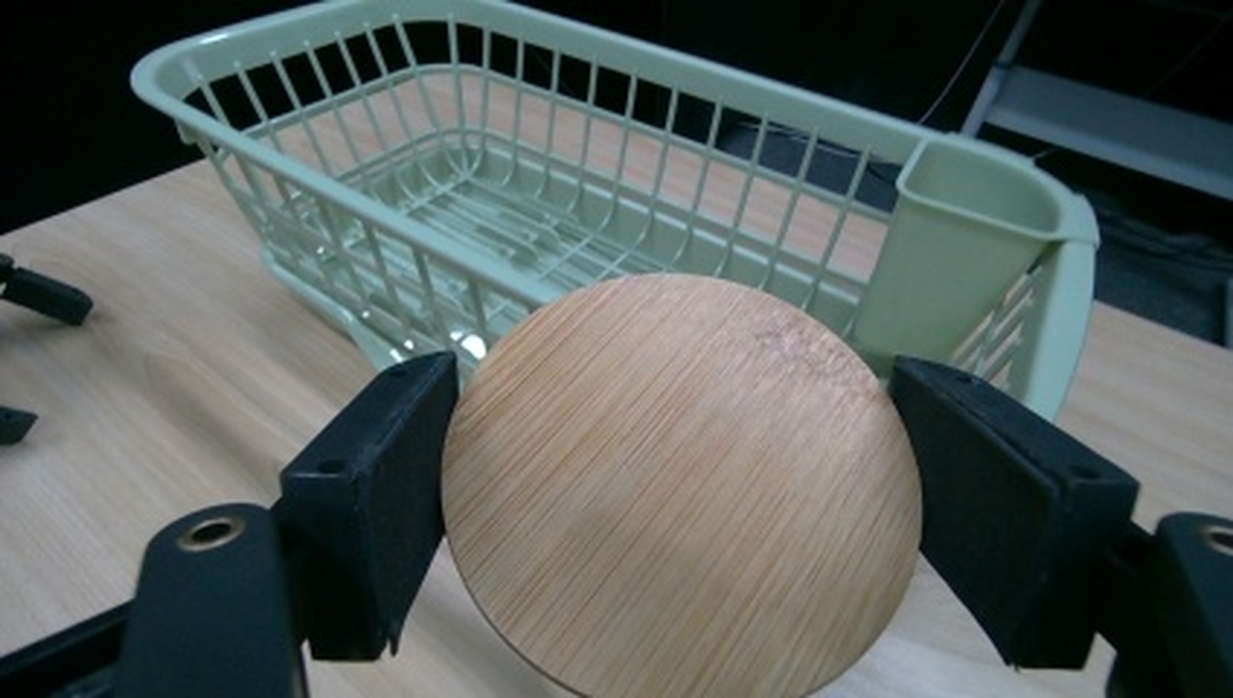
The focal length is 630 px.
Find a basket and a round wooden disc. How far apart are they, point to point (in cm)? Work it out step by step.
Basket: pixel (478, 155), depth ≈ 48.4 cm
Round wooden disc: pixel (681, 487), depth ≈ 8.5 cm
Offset in the image plane ≈ 20.2 cm
Depth offset = 48.4 − 8.5 = 39.9 cm
Straight-line distance = √(offset in the image plane² + depth offset²) = √(20.2² + 39.9²) = 44.7 cm
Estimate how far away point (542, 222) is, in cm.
45.1
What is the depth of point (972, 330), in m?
0.302
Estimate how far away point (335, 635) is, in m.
0.068
